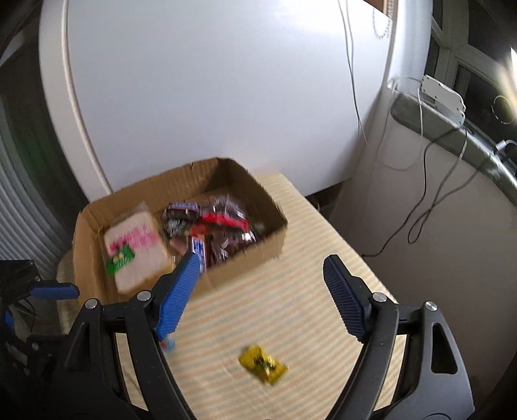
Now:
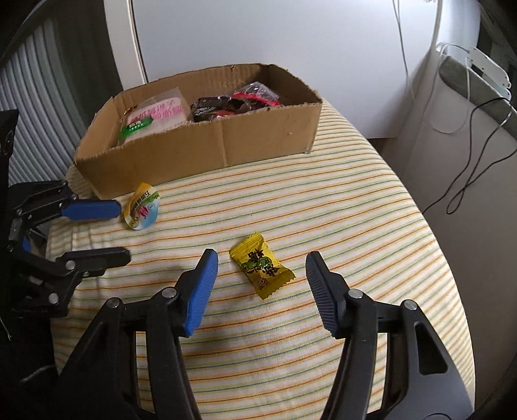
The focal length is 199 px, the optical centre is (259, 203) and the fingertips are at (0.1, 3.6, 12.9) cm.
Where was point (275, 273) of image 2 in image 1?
[275, 369]
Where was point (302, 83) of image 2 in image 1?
[265, 193]
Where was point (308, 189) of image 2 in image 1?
[285, 296]
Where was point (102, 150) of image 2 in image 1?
[93, 279]
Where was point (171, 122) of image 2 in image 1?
[153, 255]
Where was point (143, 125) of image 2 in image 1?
[127, 261]
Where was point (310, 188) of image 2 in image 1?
[286, 294]
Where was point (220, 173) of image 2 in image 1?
[210, 296]
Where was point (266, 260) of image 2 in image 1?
[267, 364]
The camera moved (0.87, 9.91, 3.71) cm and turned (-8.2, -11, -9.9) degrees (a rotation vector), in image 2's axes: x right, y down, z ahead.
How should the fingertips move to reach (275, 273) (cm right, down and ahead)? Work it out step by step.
Same point in image 1: (275, 369)
Lens distortion: too large to triangulate
Depth ~ 13.0 cm
Right of the camera ~ 1.1 cm
Down from the camera ~ 4.8 cm
Offset = (right, down, depth) - fingertips = (1.1, 4.8, 13.0) - (0.1, 3.6, 12.9) = (1.0, 1.2, 0.1) cm
If I closed now, would that point be between the fingertips? maybe
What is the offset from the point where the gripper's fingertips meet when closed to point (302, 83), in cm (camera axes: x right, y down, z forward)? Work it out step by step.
Same point in image 1: (265, 193)
Lens distortion: too large to triangulate
Depth ~ 19.7 cm
Right of the camera ~ 5.0 cm
Down from the camera ~ -14.0 cm
Offset = (right, down, depth) - fingertips = (5.0, -14.0, 19.7) - (0.1, 3.6, 12.9) = (4.9, -17.6, 6.8) cm
If I closed now, would that point be between the fingertips? no
